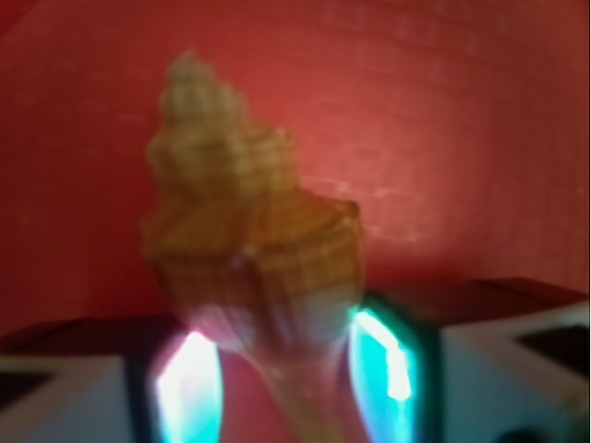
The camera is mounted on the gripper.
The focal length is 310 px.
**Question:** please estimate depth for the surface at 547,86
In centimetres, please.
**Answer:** 7.6

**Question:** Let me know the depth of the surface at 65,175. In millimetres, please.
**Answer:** 71

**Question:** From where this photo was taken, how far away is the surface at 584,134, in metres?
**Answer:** 0.077

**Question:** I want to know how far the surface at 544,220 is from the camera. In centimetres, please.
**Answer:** 7.8

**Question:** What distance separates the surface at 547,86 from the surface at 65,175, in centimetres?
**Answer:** 12.9

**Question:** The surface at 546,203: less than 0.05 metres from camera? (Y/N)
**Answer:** N

